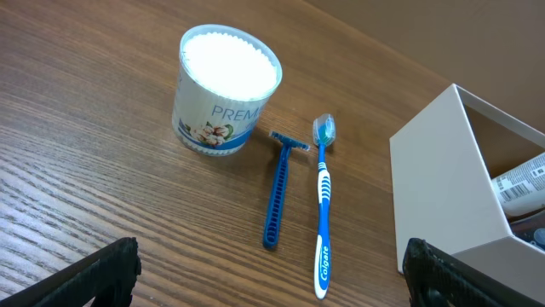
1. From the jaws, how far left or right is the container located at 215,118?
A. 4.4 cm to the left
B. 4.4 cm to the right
A
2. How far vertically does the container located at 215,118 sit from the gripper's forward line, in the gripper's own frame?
0.3 cm up
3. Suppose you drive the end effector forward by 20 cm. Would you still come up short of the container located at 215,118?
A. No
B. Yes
A
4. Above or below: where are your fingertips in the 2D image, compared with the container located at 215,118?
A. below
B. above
A
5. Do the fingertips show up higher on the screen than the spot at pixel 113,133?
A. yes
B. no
B
